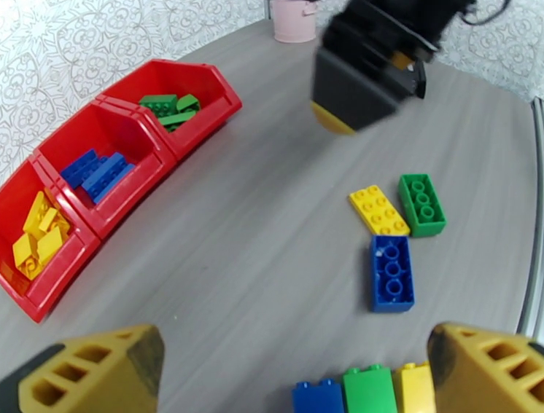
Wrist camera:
camera depth of point (493,234):
0.26 m
camera-nearest of point (476,221) and point (205,390):
point (205,390)
camera depth of point (308,154):
0.35 m
point (55,77) distance to camera:
0.40 m
